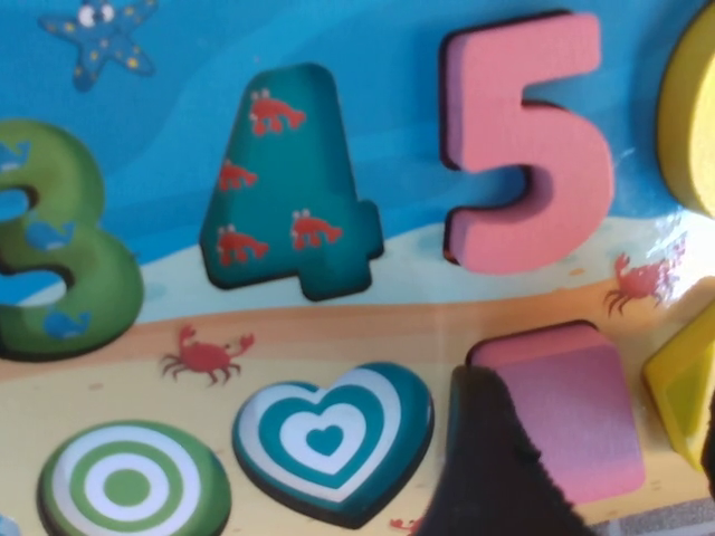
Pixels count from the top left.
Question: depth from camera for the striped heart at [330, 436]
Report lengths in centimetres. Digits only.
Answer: 13.0

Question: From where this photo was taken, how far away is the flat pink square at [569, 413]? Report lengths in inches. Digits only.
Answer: 4.7

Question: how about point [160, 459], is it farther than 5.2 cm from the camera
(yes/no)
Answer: Yes.

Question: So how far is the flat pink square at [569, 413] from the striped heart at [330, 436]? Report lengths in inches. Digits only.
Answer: 1.7

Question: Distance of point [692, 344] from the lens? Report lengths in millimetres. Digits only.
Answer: 123

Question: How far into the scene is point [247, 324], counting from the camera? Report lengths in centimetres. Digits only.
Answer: 11.7

